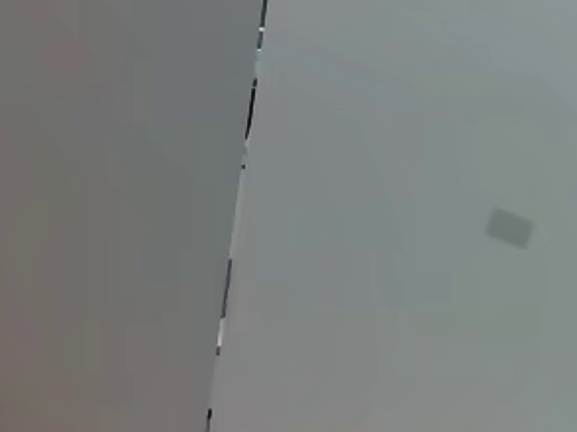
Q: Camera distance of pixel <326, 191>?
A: about 84.9 centimeters
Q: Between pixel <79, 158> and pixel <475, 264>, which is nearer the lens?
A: pixel <79, 158>
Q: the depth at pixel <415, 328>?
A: about 83.3 centimeters
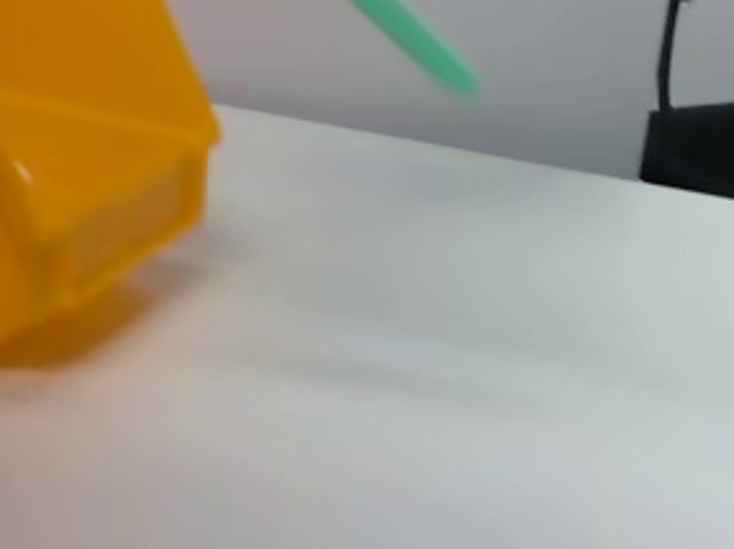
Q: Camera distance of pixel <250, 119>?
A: about 85.3 centimeters
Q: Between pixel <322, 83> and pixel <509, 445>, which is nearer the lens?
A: pixel <509, 445>
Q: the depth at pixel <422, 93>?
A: about 88.5 centimeters
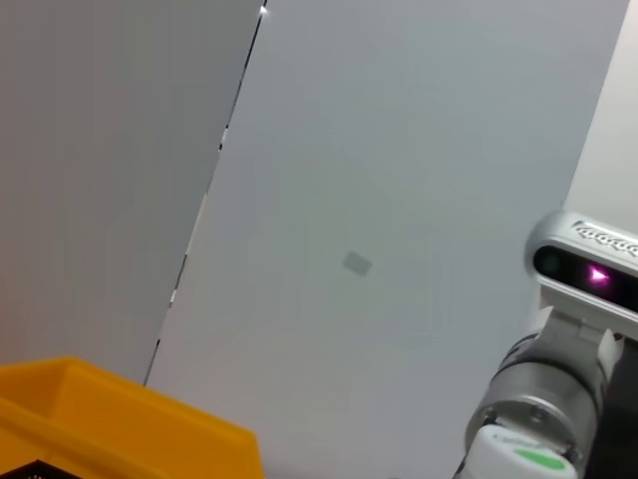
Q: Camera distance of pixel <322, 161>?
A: about 85.5 centimeters
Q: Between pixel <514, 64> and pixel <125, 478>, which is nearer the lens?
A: pixel <125, 478>
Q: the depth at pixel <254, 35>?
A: about 86.6 centimeters
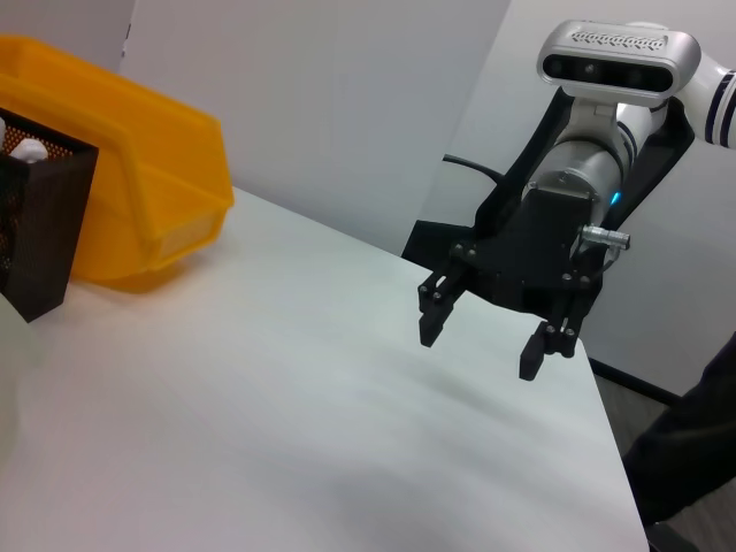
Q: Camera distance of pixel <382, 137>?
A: about 84.4 centimeters
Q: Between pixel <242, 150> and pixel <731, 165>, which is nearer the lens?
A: pixel <242, 150>
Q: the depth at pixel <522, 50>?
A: about 244.4 centimeters
